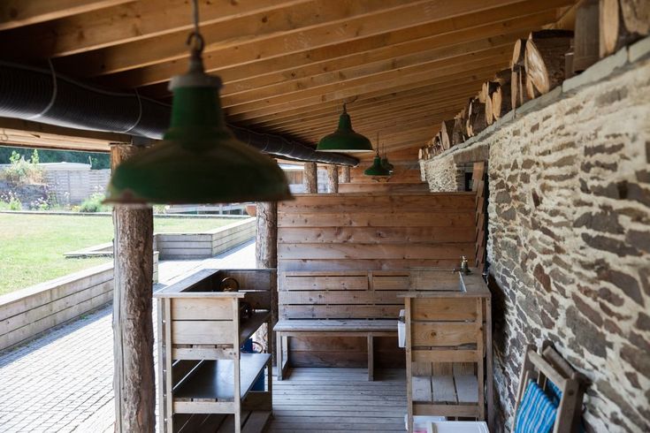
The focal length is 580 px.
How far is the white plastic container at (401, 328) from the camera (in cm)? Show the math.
Endpoints: (401, 309), (401, 348)
True size ≈ 40.7 cm
Size in the image = 348 − 309 = 39 px
Distance from the camera = focal length × true size / size in the image = 580 × 40.7 / 39 = 605.3 cm
